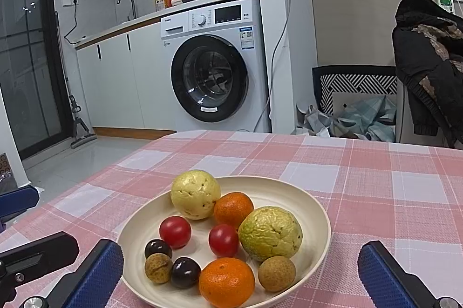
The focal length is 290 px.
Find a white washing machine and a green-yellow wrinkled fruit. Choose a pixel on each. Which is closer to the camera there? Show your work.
White washing machine: at (210, 77), depth ~ 166.5 cm
Green-yellow wrinkled fruit: at (269, 232), depth ~ 21.3 cm
Comparison: 21.3 < 166.5
Closer to the camera: green-yellow wrinkled fruit
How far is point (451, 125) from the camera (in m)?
0.766
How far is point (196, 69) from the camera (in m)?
1.629
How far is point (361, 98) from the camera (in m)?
1.626
